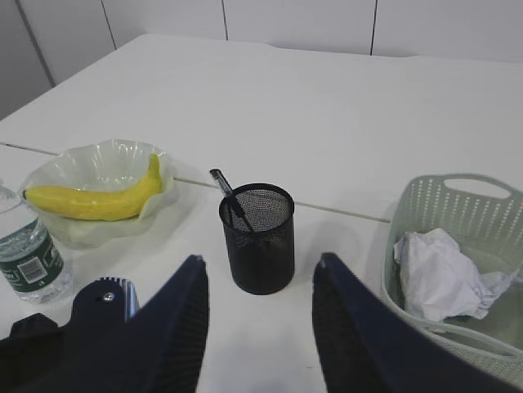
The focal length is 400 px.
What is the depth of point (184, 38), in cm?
119.3
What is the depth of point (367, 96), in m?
0.835
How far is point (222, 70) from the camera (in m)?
0.992
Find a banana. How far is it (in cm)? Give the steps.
Location: (64, 201)
Edge pixels: (48, 211), (161, 180)
Size in pixels = √((161 − 48)² + (211 − 180)²) = 117 px
True size ≈ 16.4 cm
Distance = focal length × true size / size in pixels = 400 × 16.4 / 117 = 56.1 cm
